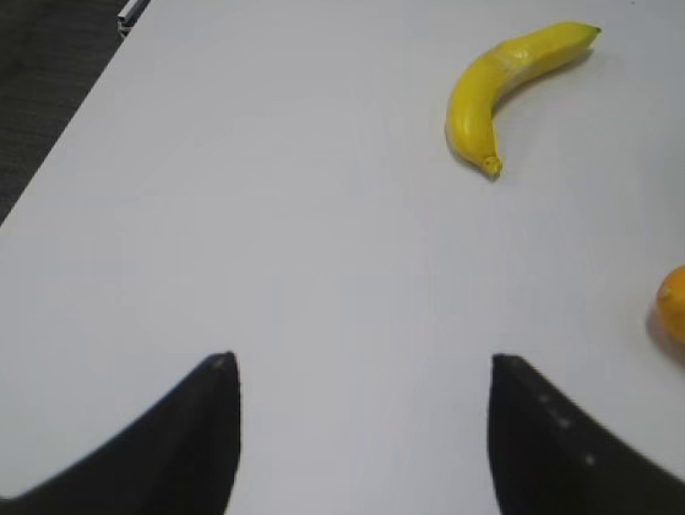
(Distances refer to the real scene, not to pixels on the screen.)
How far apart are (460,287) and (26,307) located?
0.271m

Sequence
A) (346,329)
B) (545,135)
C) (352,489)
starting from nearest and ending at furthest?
(352,489) → (346,329) → (545,135)

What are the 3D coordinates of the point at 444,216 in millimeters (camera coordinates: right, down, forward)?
(70, -28, 415)

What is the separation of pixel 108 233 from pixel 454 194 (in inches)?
9.46

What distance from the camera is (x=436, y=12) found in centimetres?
55.4

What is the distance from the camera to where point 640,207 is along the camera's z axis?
41.5cm

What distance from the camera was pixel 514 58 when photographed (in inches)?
18.09

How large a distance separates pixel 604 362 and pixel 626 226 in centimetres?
10.7

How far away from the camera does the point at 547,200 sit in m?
0.420

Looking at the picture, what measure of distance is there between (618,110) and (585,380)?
23.9cm

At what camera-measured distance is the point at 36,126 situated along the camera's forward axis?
165.0cm

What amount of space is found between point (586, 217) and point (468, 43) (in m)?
0.207

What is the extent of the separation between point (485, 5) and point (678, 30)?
0.170 metres

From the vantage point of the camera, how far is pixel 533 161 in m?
0.444

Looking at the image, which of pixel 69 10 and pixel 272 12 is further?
pixel 69 10

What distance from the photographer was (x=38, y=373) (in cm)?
35.6

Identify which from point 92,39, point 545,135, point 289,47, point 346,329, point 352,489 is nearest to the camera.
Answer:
point 352,489

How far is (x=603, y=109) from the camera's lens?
1.553ft

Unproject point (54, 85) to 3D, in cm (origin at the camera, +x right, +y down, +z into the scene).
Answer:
(-82.9, -49.7, 174.6)

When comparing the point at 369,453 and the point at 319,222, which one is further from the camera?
the point at 319,222

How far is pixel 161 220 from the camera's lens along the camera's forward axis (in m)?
0.418

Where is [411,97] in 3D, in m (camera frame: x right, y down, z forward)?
(0.056, -0.131, 0.488)

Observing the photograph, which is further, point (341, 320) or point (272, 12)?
point (272, 12)
